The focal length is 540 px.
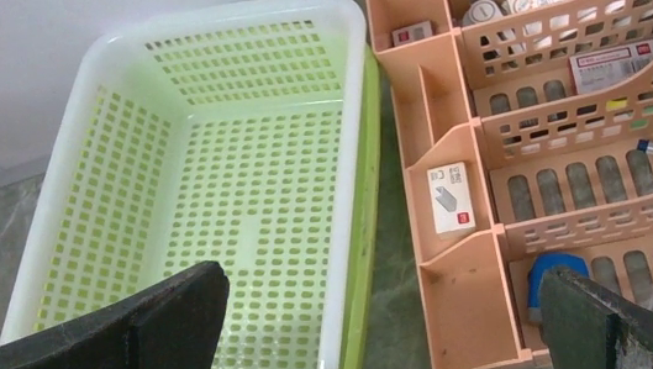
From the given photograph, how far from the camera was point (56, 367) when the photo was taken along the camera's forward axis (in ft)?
0.273

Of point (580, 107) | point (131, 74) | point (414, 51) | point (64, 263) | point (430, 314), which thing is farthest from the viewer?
point (131, 74)

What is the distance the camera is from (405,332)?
0.421 m

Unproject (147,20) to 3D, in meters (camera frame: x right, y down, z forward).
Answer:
(-0.152, -0.141, 0.495)

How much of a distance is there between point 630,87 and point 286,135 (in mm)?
305

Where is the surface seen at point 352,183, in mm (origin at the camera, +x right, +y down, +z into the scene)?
(19, -1, 365)

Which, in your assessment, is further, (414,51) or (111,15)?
(111,15)

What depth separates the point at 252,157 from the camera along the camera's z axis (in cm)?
53.1

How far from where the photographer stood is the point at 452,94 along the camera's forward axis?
0.451 meters

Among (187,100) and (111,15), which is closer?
(111,15)

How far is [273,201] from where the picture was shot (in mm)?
506

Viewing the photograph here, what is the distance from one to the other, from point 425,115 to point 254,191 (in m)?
0.175

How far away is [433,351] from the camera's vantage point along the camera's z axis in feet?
1.224

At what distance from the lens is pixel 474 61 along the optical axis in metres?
0.434

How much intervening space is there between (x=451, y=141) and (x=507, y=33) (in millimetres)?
102

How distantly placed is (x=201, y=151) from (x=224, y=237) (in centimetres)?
9.9

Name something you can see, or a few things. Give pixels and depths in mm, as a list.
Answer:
- organizer (610, 115): 369 mm
- basket (228, 200): 520 mm

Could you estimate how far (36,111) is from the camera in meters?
0.593
